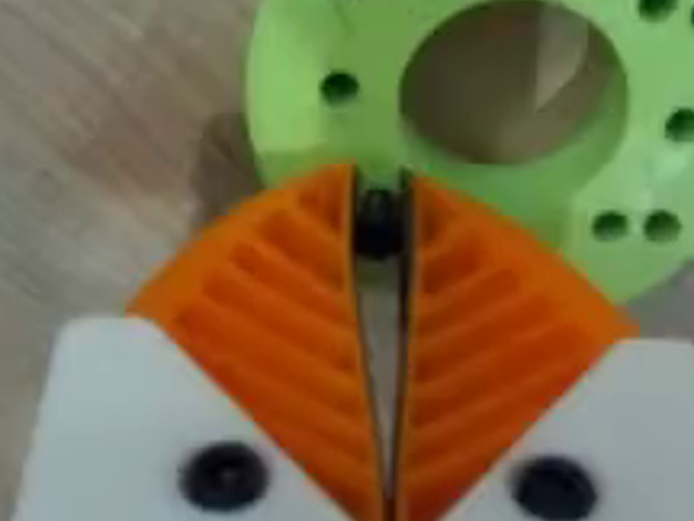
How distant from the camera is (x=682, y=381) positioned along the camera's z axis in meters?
0.137

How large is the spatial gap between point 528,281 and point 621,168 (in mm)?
58

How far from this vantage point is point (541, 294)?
0.155 metres

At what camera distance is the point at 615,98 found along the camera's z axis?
8.24 inches

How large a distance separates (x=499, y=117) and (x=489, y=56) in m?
0.011

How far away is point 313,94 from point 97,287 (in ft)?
0.202

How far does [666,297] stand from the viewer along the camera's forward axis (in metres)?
0.230

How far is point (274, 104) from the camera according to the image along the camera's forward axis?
205 mm

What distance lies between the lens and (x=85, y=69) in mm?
212

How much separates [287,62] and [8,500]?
0.387 feet

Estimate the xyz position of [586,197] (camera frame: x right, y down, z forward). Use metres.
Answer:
(0.043, -0.011, 0.210)

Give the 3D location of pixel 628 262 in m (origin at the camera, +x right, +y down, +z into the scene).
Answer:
(0.051, 0.000, 0.214)

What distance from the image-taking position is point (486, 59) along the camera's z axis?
20.5cm

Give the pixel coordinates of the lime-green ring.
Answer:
(515, 59)

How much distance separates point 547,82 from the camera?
0.676ft
